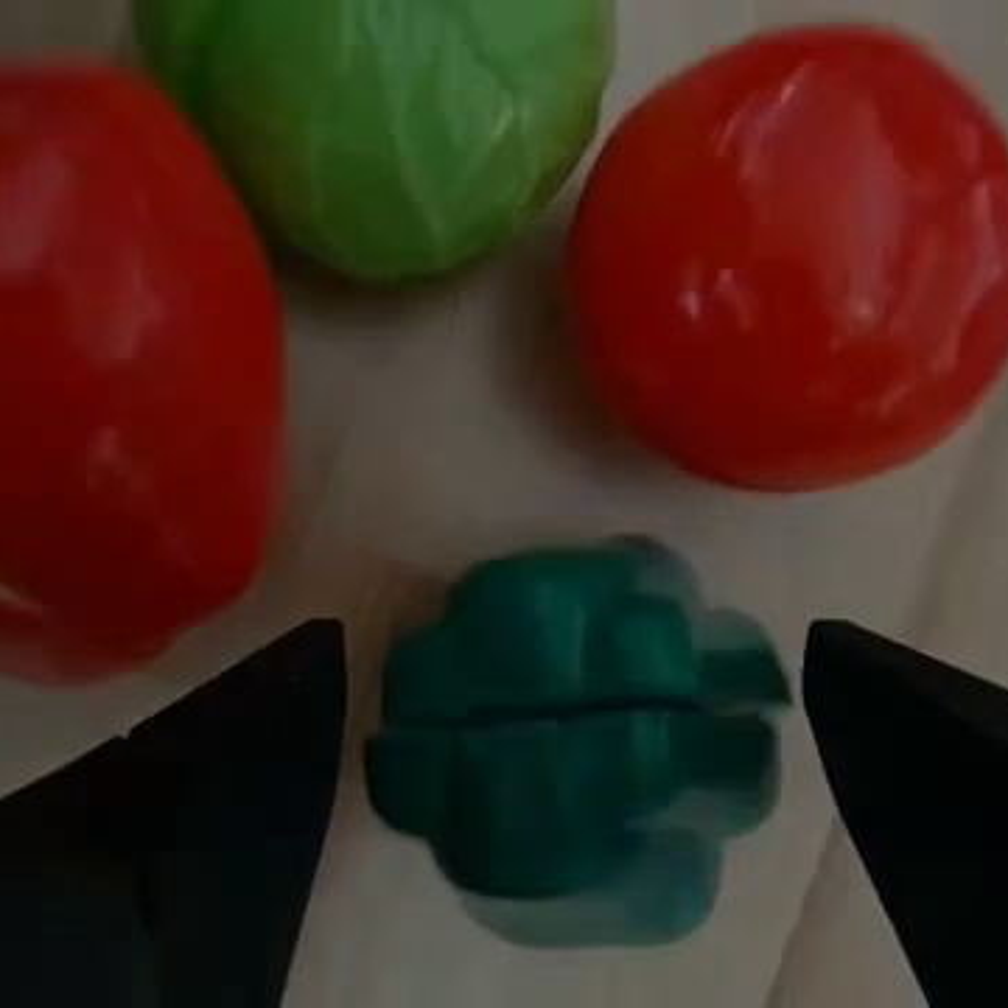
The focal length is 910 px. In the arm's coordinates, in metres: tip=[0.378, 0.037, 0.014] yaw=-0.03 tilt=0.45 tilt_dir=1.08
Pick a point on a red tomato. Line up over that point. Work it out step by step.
Red tomato: at (805, 253)
Going straight down, the gripper lands at: (580, 672)
Offset right in the image ≈ 0.019 m
Offset up in the image ≈ 0.046 m
Image right, in the arm's axes = (cos(yaw), sin(yaw)) = (cos(-0.03), sin(-0.03)) = (1.000, -0.030)
Image up, in the arm's axes = (-sin(yaw), cos(yaw)) = (0.030, 1.000)
Move = offset right × image right + offset up × image up = 0.019 × (1.000, -0.030) + 0.046 × (0.030, 1.000) = (0.020, 0.045) m
Target = tip + move = (0.378, 0.037) + (0.020, 0.045) = (0.398, 0.082) m
Distance to move = √(0.020² + 0.045²) = 0.049 m
Lined up before the move (within 0.02 m)? 0.049 ≥ 0.02, so no
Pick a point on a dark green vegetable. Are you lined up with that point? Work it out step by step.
Dark green vegetable: at (575, 735)
Going straight down, the gripper lands at: (580, 672)
Offset right in the image ≈ -0.006 m
Offset up in the image ≈ -0.004 m
Image right, in the arm's axes = (cos(yaw), sin(yaw)) = (cos(-0.03), sin(-0.03)) = (1.000, -0.030)
Image up, in the arm's axes = (-sin(yaw), cos(yaw)) = (0.030, 1.000)
Move = offset right × image right + offset up × image up = -0.006 × (1.000, -0.030) + (-0.004) × (0.030, 1.000) = (-0.006, -0.004) m
Target = tip + move = (0.378, 0.037) + (-0.006, -0.004) = (0.372, 0.033) m
Distance to move = √((-0.006)² + (-0.004)²) = 0.007 m
Lined up (within 0.02 m)? 0.007 < 0.02, so yes
